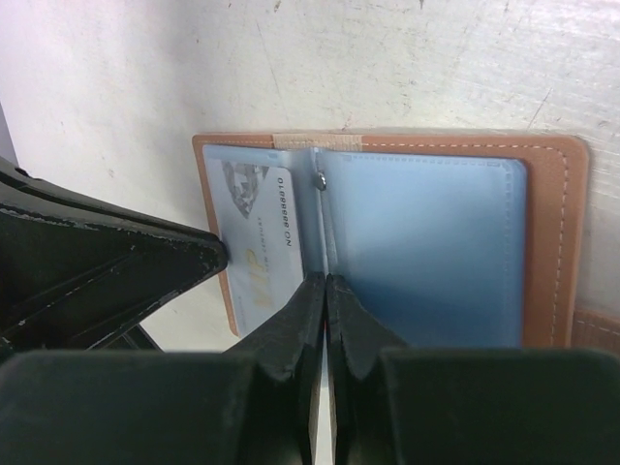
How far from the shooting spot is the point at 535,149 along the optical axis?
0.091 m

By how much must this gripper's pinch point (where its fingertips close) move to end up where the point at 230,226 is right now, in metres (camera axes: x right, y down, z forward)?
(-0.039, -0.021, 0.035)

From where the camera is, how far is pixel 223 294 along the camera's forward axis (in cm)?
23.0

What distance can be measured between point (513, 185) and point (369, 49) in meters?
0.056

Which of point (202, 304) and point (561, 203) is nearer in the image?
point (561, 203)

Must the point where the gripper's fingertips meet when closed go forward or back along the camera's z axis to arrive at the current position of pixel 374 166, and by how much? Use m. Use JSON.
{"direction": "back", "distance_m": 0.027}

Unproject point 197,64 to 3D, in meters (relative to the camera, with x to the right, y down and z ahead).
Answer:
(-0.048, -0.072, 0.181)

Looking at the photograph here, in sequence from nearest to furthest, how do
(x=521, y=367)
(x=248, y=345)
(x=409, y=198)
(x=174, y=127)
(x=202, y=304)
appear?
1. (x=521, y=367)
2. (x=248, y=345)
3. (x=409, y=198)
4. (x=174, y=127)
5. (x=202, y=304)

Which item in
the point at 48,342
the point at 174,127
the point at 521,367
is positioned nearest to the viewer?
the point at 521,367

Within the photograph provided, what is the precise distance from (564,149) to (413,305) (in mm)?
60

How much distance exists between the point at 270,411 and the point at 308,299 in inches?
2.74

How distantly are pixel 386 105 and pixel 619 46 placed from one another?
5.7 cm

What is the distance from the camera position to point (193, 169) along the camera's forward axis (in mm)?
212

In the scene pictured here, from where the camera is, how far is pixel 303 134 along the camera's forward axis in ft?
0.481

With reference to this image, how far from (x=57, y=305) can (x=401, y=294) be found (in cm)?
12.6

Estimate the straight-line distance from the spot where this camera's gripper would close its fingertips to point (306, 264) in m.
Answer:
0.010

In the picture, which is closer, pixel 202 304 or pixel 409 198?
pixel 409 198

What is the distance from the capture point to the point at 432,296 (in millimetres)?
119

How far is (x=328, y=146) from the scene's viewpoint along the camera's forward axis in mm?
137

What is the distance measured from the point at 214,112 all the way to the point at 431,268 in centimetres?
11.8

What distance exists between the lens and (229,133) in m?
0.180

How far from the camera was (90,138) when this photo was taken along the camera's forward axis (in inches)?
12.07

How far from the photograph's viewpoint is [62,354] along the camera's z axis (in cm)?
3.5

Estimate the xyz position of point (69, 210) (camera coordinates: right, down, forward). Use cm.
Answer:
(-8.7, -0.8, 15.6)

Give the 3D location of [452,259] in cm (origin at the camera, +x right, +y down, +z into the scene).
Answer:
(3.8, 0.7, 11.0)

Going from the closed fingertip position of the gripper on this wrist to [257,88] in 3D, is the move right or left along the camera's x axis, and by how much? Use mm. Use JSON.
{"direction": "left", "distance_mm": 25}

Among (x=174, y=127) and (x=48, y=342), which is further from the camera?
(x=174, y=127)
